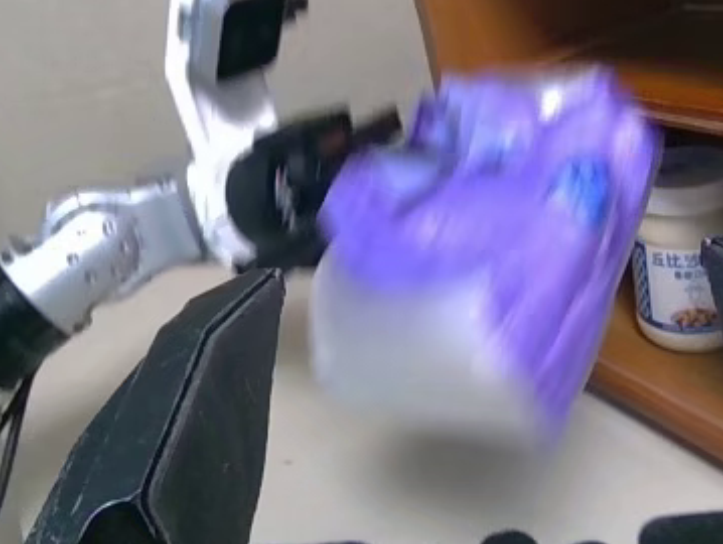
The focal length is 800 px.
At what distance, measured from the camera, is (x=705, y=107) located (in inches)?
12.14

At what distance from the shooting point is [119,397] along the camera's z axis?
0.083 m

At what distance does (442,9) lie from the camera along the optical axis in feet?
1.231

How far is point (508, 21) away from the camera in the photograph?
1.328ft

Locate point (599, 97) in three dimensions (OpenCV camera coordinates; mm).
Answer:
(77, -57, 252)

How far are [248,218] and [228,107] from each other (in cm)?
4.9

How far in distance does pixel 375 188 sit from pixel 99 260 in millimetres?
162

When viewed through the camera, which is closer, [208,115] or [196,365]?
[196,365]

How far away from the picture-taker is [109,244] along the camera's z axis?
1.183 feet

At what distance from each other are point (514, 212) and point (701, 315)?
0.210 meters

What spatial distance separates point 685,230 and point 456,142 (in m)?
0.168

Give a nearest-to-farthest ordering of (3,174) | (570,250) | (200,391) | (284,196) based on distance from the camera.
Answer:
(200,391) → (570,250) → (284,196) → (3,174)

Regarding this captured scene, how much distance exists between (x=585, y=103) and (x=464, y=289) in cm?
8.0

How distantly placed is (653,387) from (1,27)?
24.87 inches

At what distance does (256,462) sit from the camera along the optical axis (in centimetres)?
9.8

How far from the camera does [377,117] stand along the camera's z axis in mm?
334

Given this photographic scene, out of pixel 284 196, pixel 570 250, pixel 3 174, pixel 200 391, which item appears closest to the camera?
pixel 200 391

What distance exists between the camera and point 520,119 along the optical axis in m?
0.254

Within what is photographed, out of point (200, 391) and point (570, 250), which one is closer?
point (200, 391)

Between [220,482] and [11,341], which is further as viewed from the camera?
[11,341]

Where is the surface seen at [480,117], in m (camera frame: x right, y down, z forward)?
(0.040, -0.052, 0.262)

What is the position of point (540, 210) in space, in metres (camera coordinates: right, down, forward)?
(0.051, -0.018, 0.225)

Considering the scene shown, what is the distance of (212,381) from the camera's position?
0.086 m
